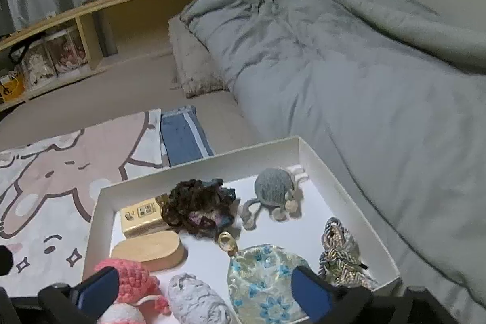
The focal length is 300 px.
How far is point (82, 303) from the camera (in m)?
0.091
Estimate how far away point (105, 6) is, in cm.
94.2
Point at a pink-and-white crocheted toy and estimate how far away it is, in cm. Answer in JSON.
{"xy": [121, 320], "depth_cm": 25.7}
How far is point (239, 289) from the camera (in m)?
0.284
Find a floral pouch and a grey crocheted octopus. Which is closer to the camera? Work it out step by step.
Floral pouch: pixel (258, 278), depth: about 28.3 cm
Grey crocheted octopus: pixel (274, 186), depth: about 37.2 cm
Comparison: 28.3 < 37.2
Closer: floral pouch
